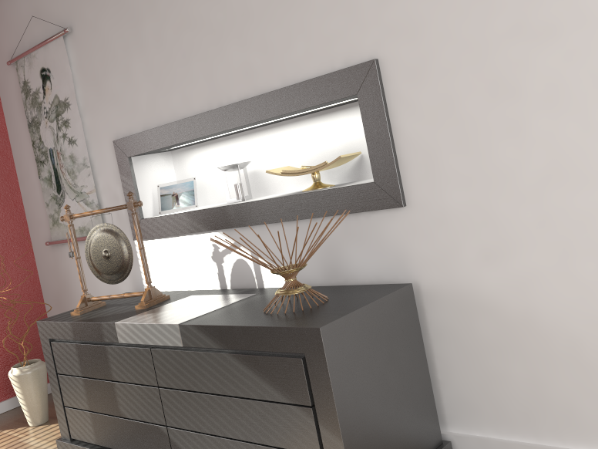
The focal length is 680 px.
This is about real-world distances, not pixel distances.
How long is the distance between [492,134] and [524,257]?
1.26ft

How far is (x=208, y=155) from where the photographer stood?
10.9 feet

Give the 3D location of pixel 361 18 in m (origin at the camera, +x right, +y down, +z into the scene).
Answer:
(0.21, -0.70, 2.33)

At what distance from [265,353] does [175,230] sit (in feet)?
3.87

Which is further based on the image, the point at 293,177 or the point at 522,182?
the point at 293,177

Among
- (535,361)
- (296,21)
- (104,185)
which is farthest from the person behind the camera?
(104,185)

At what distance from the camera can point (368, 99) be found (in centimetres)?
235

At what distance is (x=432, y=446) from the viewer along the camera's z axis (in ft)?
7.65

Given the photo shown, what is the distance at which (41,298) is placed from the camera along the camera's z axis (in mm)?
4167

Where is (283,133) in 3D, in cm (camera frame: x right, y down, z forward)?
(-7, -40, 298)

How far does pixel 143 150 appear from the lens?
3.21m

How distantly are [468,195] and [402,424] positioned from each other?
2.48 ft

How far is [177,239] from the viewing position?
3.20 m

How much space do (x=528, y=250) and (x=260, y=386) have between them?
3.03ft

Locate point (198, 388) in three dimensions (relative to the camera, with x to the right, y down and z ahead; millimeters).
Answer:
(-351, 569, 2387)

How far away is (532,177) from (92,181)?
2326mm

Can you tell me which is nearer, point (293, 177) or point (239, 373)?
point (239, 373)

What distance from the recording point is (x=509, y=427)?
2274mm

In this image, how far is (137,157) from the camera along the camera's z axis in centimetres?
335

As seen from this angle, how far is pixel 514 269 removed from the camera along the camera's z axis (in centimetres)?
215

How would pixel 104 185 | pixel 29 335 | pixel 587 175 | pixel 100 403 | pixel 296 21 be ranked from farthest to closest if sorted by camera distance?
pixel 29 335, pixel 104 185, pixel 100 403, pixel 296 21, pixel 587 175

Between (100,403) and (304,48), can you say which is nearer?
(304,48)

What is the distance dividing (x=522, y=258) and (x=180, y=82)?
5.39 feet
